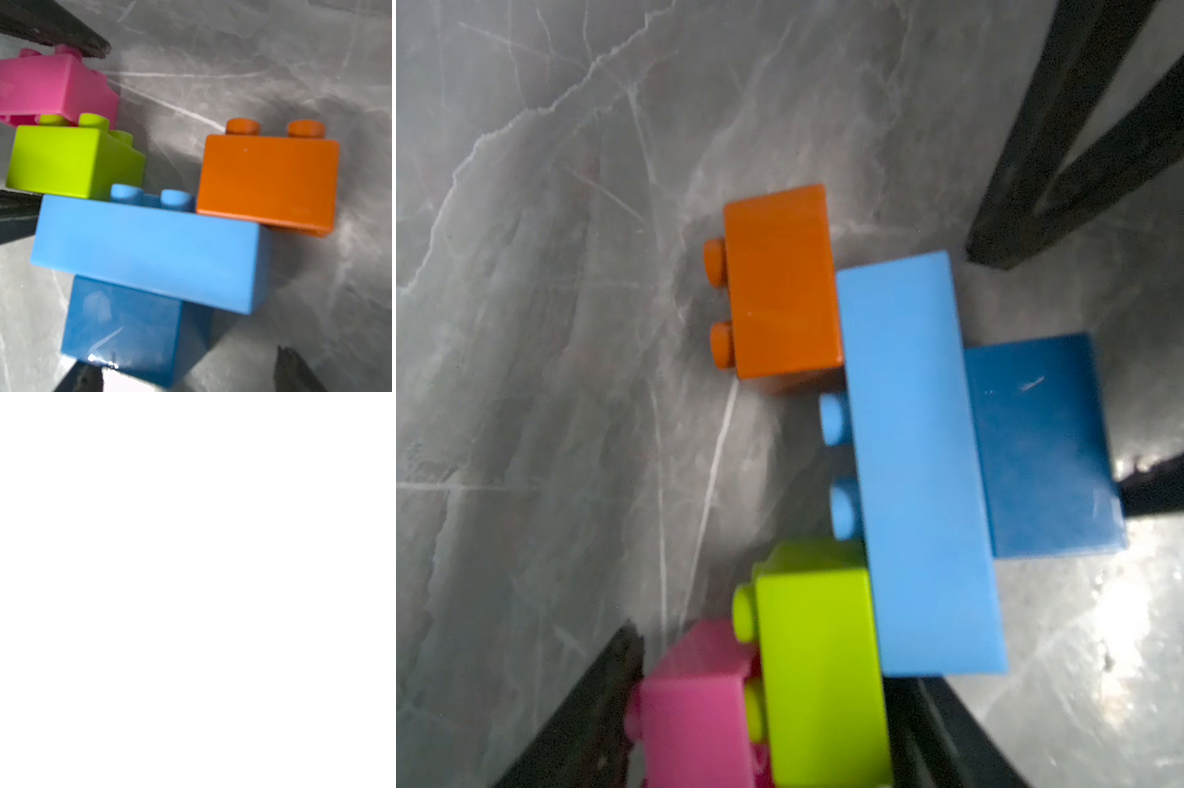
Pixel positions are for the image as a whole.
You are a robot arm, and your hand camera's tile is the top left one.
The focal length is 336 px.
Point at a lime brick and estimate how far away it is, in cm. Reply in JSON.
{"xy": [73, 160], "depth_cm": 9.4}
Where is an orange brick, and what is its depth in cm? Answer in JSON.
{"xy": [268, 175], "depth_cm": 7.9}
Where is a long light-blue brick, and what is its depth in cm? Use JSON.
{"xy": [150, 259], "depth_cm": 8.0}
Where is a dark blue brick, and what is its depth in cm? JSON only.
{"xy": [124, 332], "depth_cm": 8.0}
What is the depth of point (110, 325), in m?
0.081
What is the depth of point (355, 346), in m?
0.091
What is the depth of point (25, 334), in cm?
12.6
